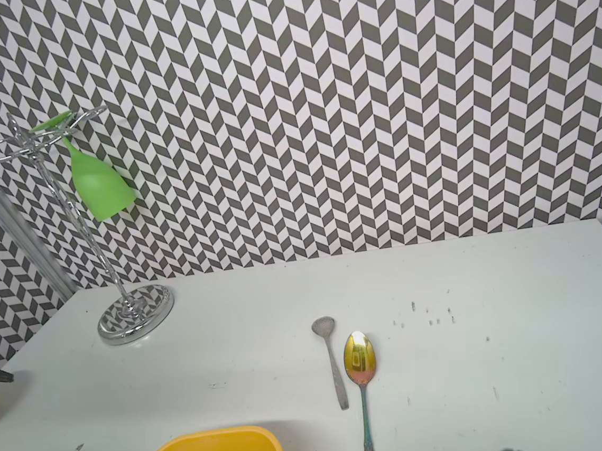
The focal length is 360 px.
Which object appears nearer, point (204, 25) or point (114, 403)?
point (114, 403)

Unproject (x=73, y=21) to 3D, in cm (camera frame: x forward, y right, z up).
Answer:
(58.3, -34.5, 28.4)

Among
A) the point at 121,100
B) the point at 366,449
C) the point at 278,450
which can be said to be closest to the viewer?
the point at 278,450

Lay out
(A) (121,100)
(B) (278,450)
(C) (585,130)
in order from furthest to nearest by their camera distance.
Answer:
1. (A) (121,100)
2. (C) (585,130)
3. (B) (278,450)

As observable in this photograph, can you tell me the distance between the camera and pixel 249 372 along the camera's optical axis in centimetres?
49.1

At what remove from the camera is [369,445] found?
1.206ft

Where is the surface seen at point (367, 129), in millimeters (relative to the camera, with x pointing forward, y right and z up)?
(596, 110, 141)

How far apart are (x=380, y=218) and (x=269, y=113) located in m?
0.262

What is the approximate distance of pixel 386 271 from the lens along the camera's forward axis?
0.618 meters

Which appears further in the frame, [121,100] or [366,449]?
[121,100]

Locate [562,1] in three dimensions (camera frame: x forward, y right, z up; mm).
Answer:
(485, 336, 266)

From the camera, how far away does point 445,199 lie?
2.058 feet

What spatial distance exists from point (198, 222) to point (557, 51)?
63.8cm

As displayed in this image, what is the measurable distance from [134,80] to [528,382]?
697 mm

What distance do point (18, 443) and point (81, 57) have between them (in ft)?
1.827

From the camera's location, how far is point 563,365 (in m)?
0.395

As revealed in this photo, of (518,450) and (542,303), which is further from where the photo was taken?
(542,303)

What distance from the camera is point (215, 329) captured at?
59.1 cm

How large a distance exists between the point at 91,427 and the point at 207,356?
7.04 inches

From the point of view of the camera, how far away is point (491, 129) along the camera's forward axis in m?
0.566

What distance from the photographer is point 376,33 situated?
0.533 meters

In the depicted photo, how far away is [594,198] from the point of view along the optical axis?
1.923ft

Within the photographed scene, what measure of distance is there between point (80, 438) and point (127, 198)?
39.1cm
